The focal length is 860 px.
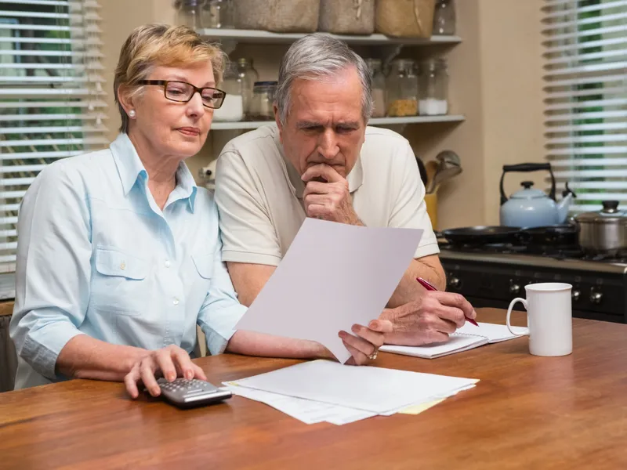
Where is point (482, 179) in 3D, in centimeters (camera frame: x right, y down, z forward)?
(76, -25, 389)

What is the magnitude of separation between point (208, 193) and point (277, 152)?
0.22m

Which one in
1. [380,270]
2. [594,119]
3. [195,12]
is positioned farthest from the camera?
[594,119]

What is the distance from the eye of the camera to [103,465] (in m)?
1.14

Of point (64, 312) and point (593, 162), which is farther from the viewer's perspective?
point (593, 162)

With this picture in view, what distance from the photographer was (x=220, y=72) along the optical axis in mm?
2043

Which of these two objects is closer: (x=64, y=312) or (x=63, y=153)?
(x=64, y=312)

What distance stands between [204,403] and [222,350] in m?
0.45

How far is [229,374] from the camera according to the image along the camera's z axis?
1.62 m

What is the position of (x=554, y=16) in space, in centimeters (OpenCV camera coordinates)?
(108, -99, 388)

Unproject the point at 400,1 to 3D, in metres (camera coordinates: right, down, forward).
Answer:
(0.37, -0.99, 3.64)

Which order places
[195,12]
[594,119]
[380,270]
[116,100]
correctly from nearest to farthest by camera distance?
1. [380,270]
2. [116,100]
3. [195,12]
4. [594,119]

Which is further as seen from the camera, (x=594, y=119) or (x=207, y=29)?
(x=594, y=119)

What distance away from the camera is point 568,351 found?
1.65 metres

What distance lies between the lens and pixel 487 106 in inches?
153

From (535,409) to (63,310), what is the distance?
0.98 metres

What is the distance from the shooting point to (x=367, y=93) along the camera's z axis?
205 centimetres

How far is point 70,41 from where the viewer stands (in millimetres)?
3361

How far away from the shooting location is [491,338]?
1.79m

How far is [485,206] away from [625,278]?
114 cm

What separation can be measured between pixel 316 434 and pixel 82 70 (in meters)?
2.49

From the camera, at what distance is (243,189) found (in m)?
2.13

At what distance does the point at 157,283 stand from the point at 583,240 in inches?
69.7
